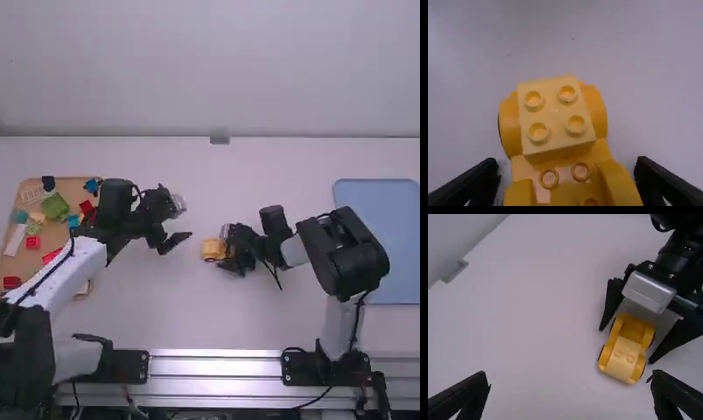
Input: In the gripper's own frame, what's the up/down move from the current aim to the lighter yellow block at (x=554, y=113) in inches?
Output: Move 1.4 in up.
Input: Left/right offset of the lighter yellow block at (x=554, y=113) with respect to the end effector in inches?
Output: 0.2 in to the left to line up with the lighter yellow block at (x=554, y=113).
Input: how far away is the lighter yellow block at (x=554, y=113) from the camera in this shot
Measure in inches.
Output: Around 3.0 in.
